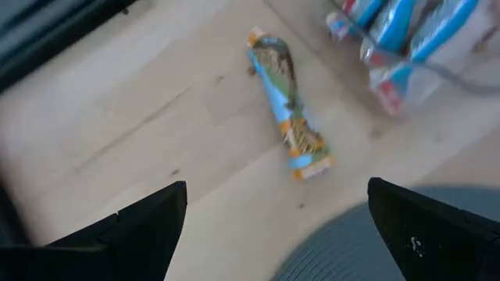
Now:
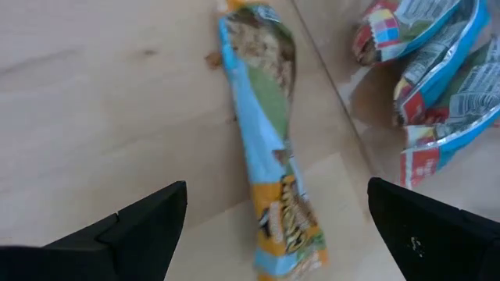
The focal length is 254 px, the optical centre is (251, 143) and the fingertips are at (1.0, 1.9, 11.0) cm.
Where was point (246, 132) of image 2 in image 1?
[270, 99]
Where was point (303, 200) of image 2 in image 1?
[314, 131]
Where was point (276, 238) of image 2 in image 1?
[293, 147]
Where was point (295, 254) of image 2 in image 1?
[309, 157]
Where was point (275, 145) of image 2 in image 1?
[283, 101]
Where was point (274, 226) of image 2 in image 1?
[291, 141]
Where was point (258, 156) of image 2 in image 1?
[277, 108]
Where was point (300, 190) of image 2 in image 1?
[310, 126]
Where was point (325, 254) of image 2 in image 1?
[333, 159]
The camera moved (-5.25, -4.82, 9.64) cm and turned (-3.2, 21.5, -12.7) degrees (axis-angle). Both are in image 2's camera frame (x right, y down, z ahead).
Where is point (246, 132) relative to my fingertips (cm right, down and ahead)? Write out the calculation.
In image 1: (270, 99)
Lens distortion: small
Without the rotation = (270, 99) rotated by (3.2, -21.5, 12.7) degrees = (184, 77)
Disparity in x = 184 − 246 = -62 px
Pixels from centre = 184 − 251 = -67 px
Depth = (focal length × move right − pixels from centre × move ahead) / disparity = (254 × (-5.25) − (-67) × 9.64) / (-62) = (-1333.5 − (-645.88)) / (-62) = -687.62 / (-62) = 11.1 cm
Right of the camera = (x − centre x) × depth / focal length = (246 − 251) × 11.1 / 254 = -0.2 cm
Down from the camera = (y − centre y) × depth / focal length = (132 − 143) × 11.1 / 254 = -0.5 cm
Offset = (right, down, depth) − fingertips = (-0.2, -0.5, 11.1) − (1.0, 1.9, 11.0) = (-1.2, -2.4, 0.1) cm
If I closed now, would that point be between the fingertips? no
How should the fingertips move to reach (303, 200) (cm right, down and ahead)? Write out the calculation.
In image 1: (314, 131)
Lens distortion: small
Without the rotation = (314, 131) rotated by (3.2, -21.5, 12.7) degrees = (221, 121)
Disparity in x = 221 − 303 = -82 px
Pixels from centre = 221 − 251 = -30 px
Depth = (focal length × move right − pixels from centre × move ahead) / disparity = (254 × (-5.25) − (-30) × 9.64) / (-82) = (-1333.5 − (-289.2)) / (-82) = -1044.3 / (-82) = 12.7 cm
Right of the camera = (x − centre x) × depth / focal length = (303 − 251) × 12.7 / 254 = 2.6 cm
Down from the camera = (y − centre y) × depth / focal length = (200 − 143) × 12.7 / 254 = 2.9 cm
Offset = (right, down, depth) − fingertips = (2.6, 2.9, 12.7) − (1.0, 1.9, 11.0) = (1.6, 1.0, 1.7) cm
If I closed now, would that point be between the fingertips? maybe
